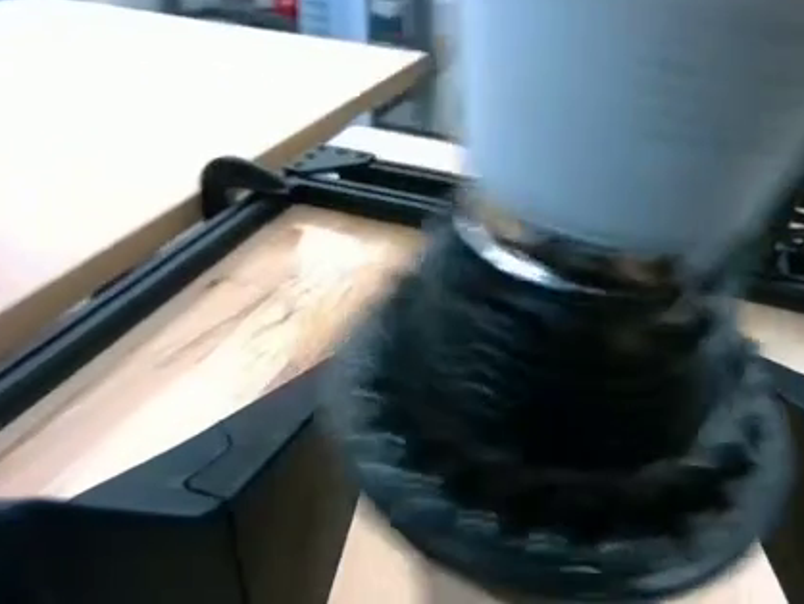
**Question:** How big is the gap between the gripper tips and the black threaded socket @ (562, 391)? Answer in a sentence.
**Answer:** Right now, the black threaded socket @ (562, 391) is 5.1 cm from the gripper tips.

